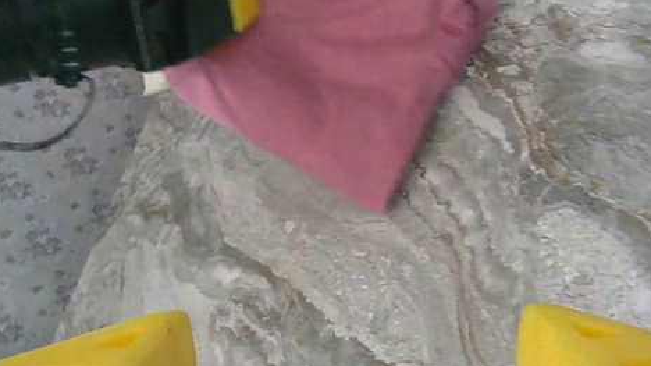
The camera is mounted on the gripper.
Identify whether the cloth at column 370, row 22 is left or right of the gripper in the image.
Right
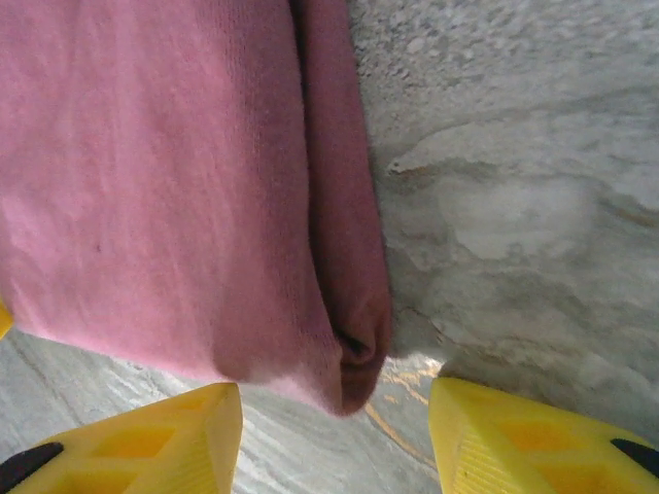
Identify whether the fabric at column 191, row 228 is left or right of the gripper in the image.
Left
